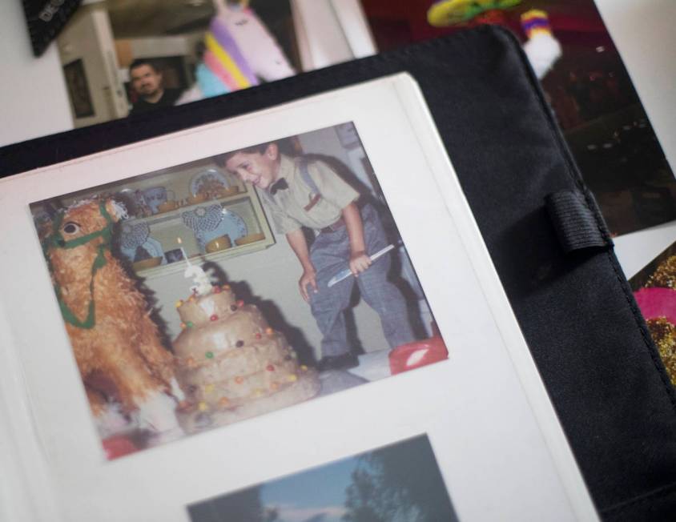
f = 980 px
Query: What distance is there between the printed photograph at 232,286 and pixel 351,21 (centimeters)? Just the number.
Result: 17.5
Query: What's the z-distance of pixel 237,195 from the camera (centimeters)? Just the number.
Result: 42.8
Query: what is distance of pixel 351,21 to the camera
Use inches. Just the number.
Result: 20.2
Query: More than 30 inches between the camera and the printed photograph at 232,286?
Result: no
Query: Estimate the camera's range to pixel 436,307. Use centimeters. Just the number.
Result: 41.5
